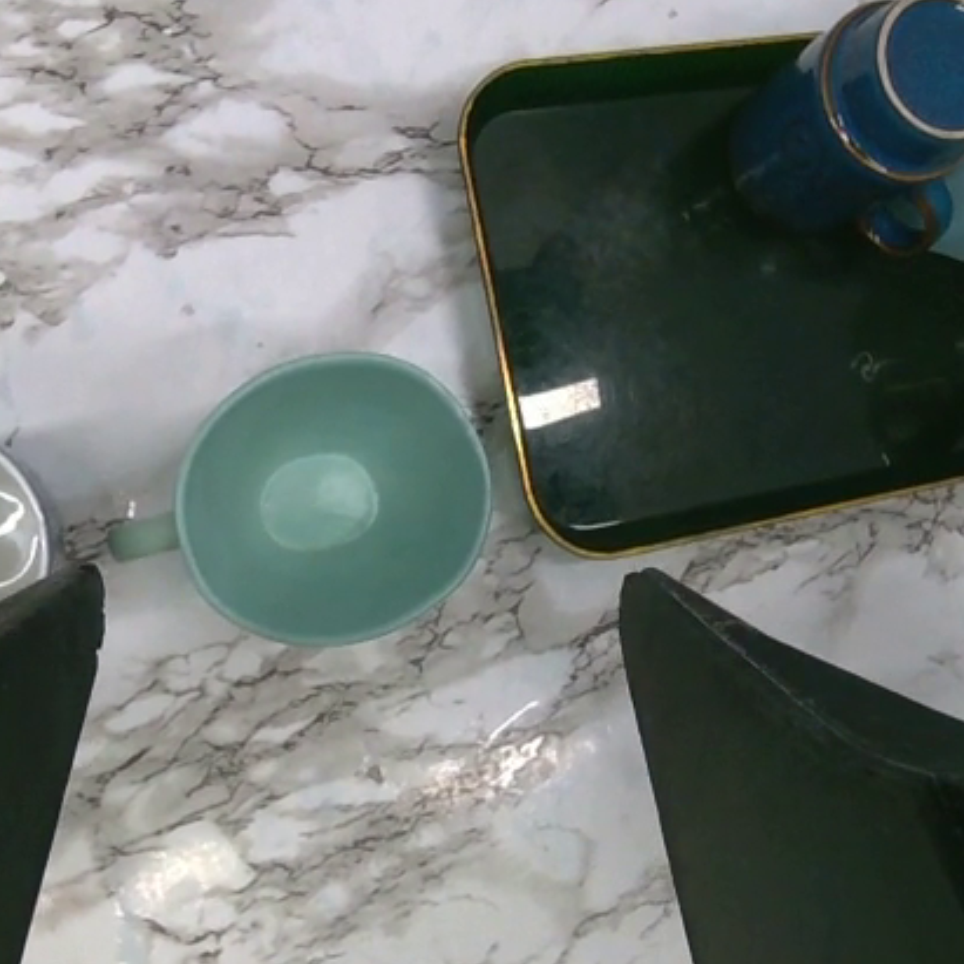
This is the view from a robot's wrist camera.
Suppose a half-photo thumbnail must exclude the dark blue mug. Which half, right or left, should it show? left
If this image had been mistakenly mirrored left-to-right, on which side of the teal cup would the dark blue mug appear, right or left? left
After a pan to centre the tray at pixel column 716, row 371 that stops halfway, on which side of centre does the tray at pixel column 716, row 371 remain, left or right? right
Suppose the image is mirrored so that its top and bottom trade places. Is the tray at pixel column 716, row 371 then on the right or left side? right
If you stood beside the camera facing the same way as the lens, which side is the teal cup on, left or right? left
